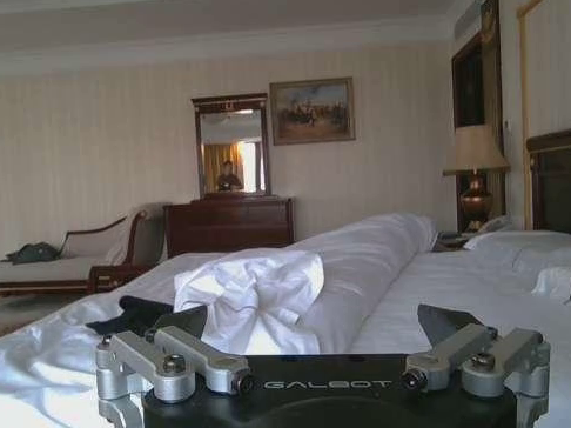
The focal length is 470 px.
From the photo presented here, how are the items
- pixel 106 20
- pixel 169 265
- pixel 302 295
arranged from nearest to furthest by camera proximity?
pixel 302 295 < pixel 169 265 < pixel 106 20

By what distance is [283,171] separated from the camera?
4.520 meters

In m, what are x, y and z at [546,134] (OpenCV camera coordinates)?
(1.389, -0.422, 2.434)

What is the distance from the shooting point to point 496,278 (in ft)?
6.092

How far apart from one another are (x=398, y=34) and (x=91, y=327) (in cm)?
401.0

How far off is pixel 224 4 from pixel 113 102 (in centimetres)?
163.0

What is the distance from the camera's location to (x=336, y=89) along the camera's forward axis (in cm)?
441.9

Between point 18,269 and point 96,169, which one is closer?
point 18,269

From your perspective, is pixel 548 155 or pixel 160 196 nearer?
pixel 548 155

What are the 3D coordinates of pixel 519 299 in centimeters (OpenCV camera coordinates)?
(77.7, 28.3, 152.6)

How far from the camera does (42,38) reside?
13.834 ft

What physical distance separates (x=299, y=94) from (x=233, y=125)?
0.700 metres

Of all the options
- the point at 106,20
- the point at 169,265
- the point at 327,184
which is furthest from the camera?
the point at 327,184

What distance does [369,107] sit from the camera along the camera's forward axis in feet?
14.476

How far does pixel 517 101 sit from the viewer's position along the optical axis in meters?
2.916

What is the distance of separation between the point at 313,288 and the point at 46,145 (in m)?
4.386

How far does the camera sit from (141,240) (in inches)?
158.83

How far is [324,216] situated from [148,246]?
1671 millimetres

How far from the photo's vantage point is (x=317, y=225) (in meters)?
4.521

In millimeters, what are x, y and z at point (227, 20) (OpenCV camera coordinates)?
(-516, -1715, 4074)

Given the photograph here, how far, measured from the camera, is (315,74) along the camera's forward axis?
4430 millimetres

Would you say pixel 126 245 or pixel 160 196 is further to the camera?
pixel 160 196

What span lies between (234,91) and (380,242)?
10.070 feet
